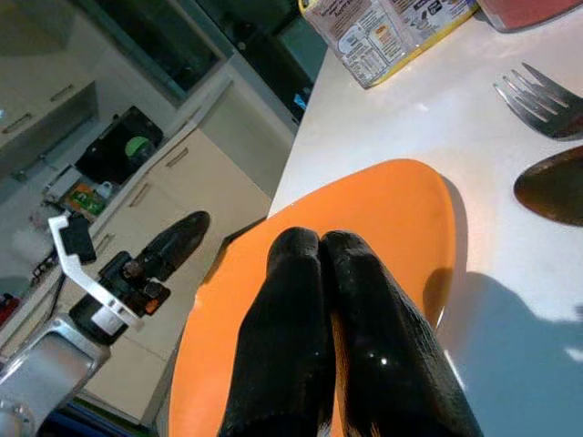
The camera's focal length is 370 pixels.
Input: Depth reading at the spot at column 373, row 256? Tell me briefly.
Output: About 0.082m from the camera.
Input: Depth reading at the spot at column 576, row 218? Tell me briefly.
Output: Maybe 0.153m.
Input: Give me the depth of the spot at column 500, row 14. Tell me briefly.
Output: Roughly 0.290m from the viewpoint.
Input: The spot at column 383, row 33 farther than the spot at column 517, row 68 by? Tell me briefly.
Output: by 0.134m
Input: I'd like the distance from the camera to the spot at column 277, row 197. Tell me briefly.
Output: Roughly 0.418m from the viewpoint.
